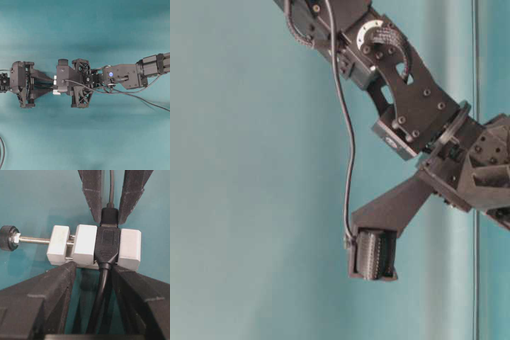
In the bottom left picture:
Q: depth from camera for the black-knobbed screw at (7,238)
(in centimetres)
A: The black-knobbed screw at (7,238) sits about 14.9 centimetres away.
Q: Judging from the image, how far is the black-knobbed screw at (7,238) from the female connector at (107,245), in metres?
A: That's roughly 0.066 metres.
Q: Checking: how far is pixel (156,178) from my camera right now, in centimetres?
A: About 21.2 centimetres from the camera.
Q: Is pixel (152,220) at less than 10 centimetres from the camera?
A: no
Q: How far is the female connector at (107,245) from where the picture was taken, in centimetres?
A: It's about 14.5 centimetres away.
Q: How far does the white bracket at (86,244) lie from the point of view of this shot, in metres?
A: It's about 0.146 metres away.
